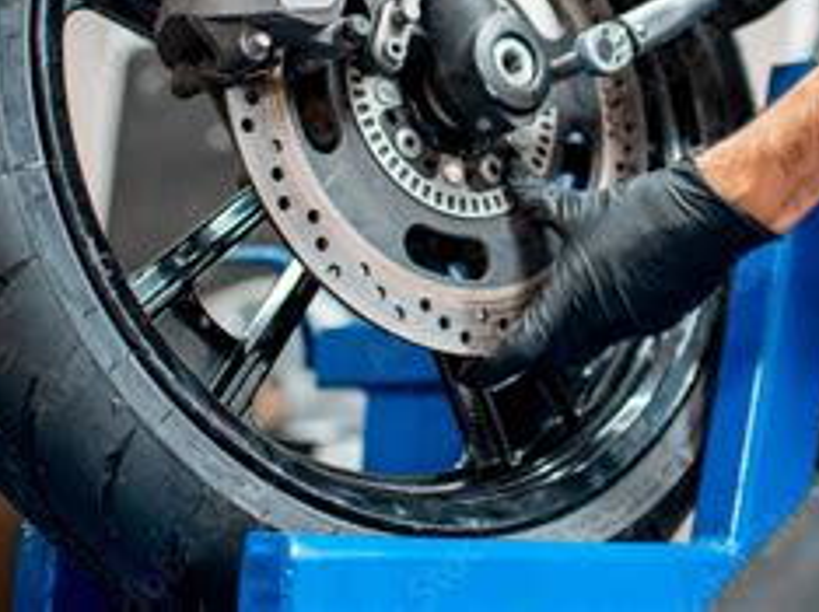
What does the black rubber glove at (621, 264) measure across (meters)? 0.09
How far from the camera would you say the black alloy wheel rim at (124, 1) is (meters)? 1.26
